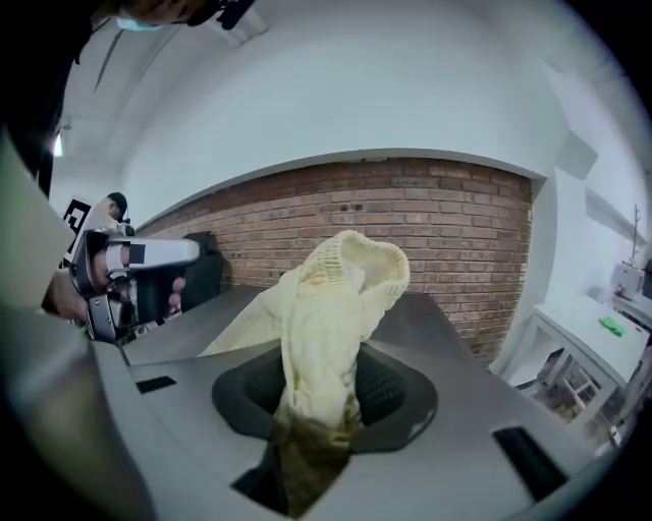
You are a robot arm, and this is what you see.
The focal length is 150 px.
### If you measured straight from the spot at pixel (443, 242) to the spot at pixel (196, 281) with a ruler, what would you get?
around 1.513 m

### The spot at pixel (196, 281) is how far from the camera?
around 0.896 m

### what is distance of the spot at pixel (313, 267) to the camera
around 0.103 m

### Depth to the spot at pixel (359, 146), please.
around 0.524 m

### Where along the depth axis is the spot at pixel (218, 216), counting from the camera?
around 0.946 m

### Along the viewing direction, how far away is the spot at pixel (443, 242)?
around 0.635 m

